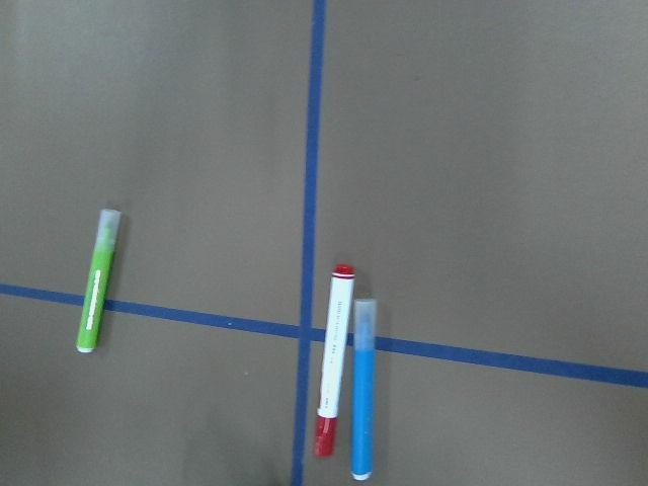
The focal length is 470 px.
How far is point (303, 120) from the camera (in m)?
0.351
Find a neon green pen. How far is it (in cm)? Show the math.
Pixel: (108, 220)
Opposite edges: (84, 351), (111, 210)
Span in pixels = √((111 − 84)² + (351 − 210)²) = 144 px
Real span ≈ 13.2 cm
Depth = focal length × real span / span in pixels = 470 × 13.2 / 144 = 43.1 cm
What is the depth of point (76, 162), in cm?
42.9
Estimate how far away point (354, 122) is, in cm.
33.8
